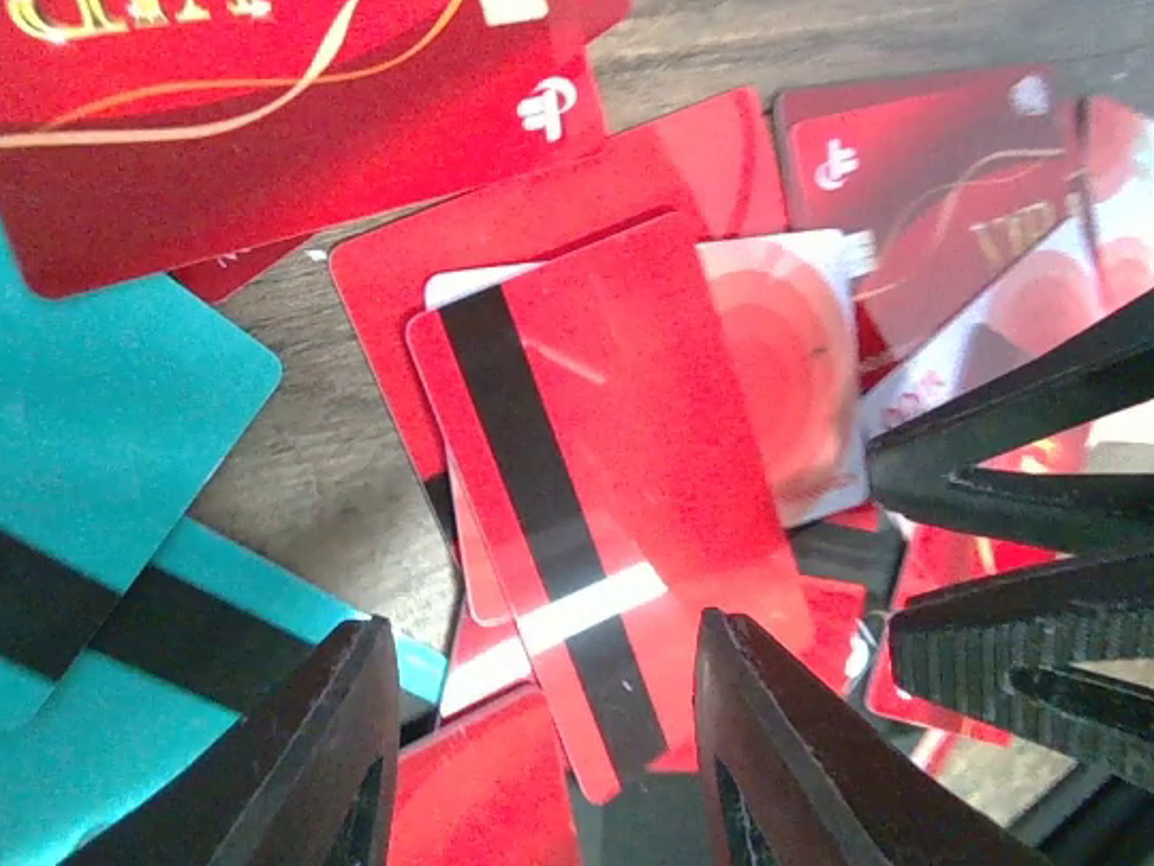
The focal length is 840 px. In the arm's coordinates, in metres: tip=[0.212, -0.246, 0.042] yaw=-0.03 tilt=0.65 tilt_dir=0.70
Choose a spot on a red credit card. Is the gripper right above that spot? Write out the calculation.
Red credit card: at (184, 84)
Spot straight below the gripper: (434, 587)
Gap right in the picture ≈ -0.034 m
Gap up in the picture ≈ 0.069 m
Picture right, in the arm's axes = (cos(yaw), sin(yaw)) = (cos(-0.03), sin(-0.03)) = (1.000, -0.030)
Picture up, in the arm's axes = (-sin(yaw), cos(yaw)) = (0.030, 1.000)
Move = gap right × picture right + gap up × picture up = -0.034 × (1.000, -0.030) + 0.069 × (0.030, 1.000) = (-0.032, 0.070) m
Goal = tip + move = (0.212, -0.246) + (-0.032, 0.070) = (0.180, -0.176) m
Distance to move = √((-0.032)² + 0.070²) = 0.077 m
Lined up (within 0.02 m)? 0.077 ≥ 0.02, so no
